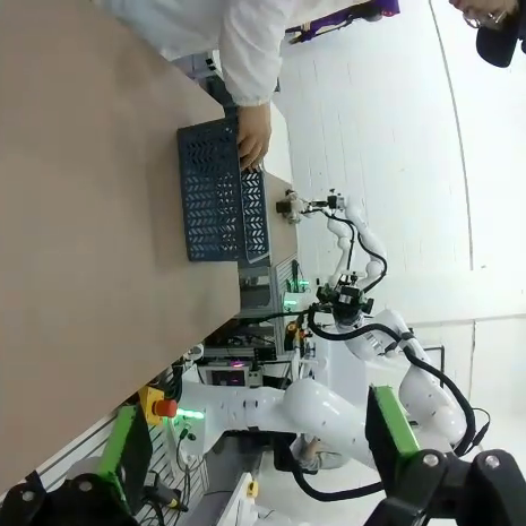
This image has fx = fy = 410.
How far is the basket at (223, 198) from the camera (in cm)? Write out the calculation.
Physical size: about 27.1 cm
Edge pixels: (217, 121), (228, 260)
Size in pixels = sqrt((228 - 217)^2 + (260 - 121)^2) = 139 px
Depth = focal length * physical size / size in pixels = 410 * 27.1 / 139 = 79.9 cm
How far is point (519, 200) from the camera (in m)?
3.481
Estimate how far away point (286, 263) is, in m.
2.998
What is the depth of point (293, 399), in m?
0.885
